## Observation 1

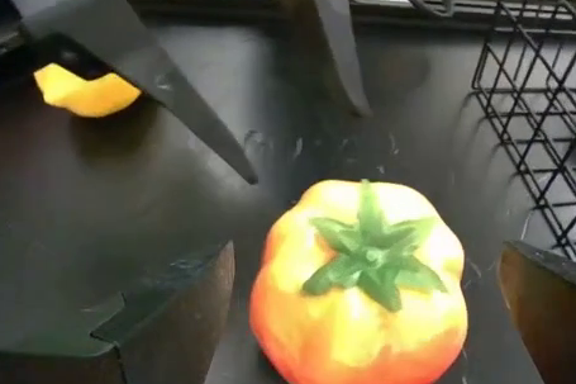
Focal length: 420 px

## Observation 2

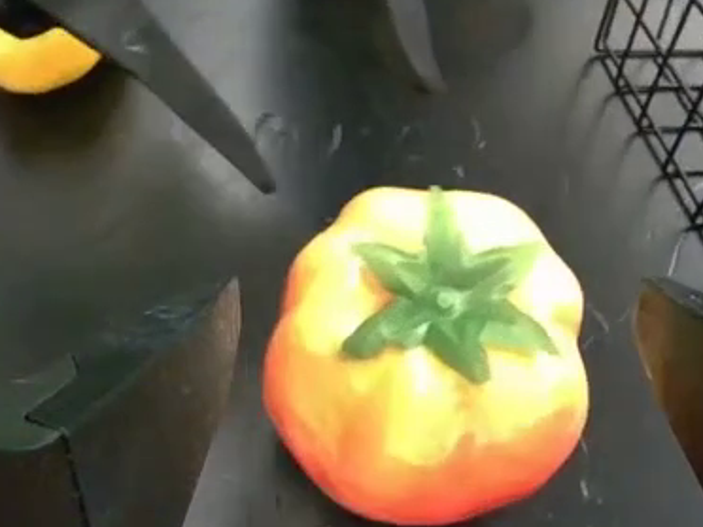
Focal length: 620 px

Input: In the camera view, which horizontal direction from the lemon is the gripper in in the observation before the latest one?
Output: Right.
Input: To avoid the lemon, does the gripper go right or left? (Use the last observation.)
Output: Right.
